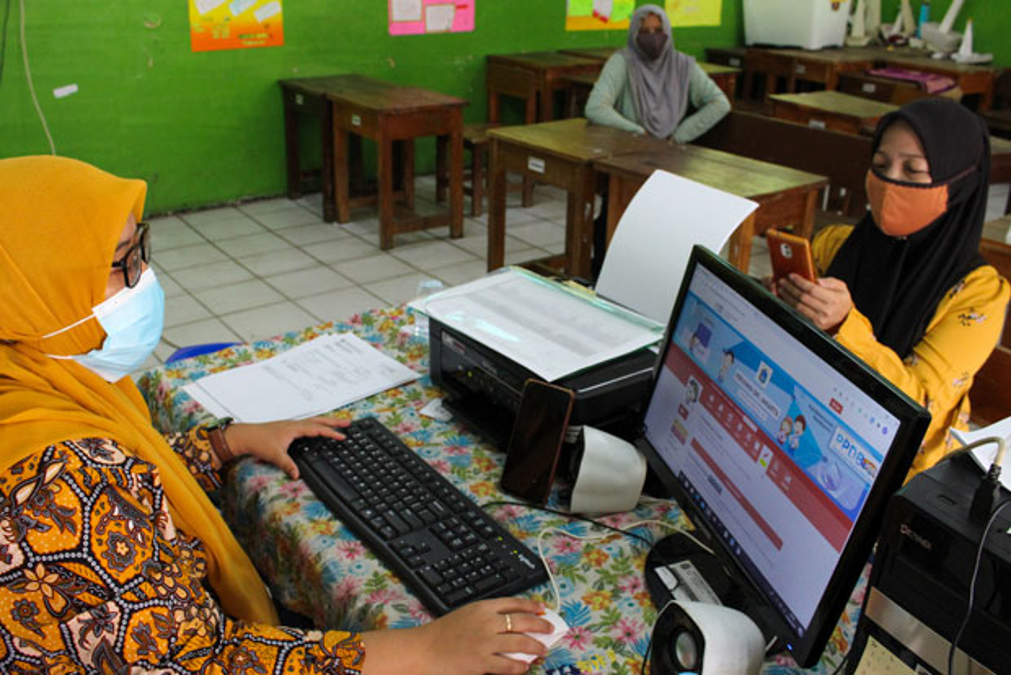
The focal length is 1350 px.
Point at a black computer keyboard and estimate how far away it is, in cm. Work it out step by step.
Pixel: (416, 519)
Edges: (295, 441), (520, 591)
Apparent size = √((520 − 295)² + (591 − 441)²) = 270 px
Real size ≈ 32.1 cm
Distance = focal length × real size ÷ apparent size = 1350 × 32.1 ÷ 270 = 160.5 cm
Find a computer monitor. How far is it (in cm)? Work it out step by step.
Pixel: (772, 455)
Edges: (706, 250), (817, 657)
Apparent size = √((817 − 706)² + (657 − 250)²) = 422 px
Real size ≈ 43.7 cm
Distance = focal length × real size ÷ apparent size = 1350 × 43.7 ÷ 422 = 139.8 cm
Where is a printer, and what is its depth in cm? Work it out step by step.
Pixel: (504, 382)
Edges: (432, 375), (644, 398)
Apparent size = √((644 − 432)² + (398 − 375)²) = 213 px
Real size ≈ 28.1 cm
Distance = focal length × real size ÷ apparent size = 1350 × 28.1 ÷ 213 = 178.1 cm
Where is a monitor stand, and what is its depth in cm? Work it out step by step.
Pixel: (701, 579)
Edges: (649, 551), (773, 620)
Apparent size = √((773 − 649)² + (620 − 551)²) = 142 px
Real size ≈ 16.2 cm
Distance = focal length × real size ÷ apparent size = 1350 × 16.2 ÷ 142 = 154.0 cm
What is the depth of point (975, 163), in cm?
208.5
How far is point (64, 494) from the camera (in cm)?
133.5
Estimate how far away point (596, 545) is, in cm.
159.9
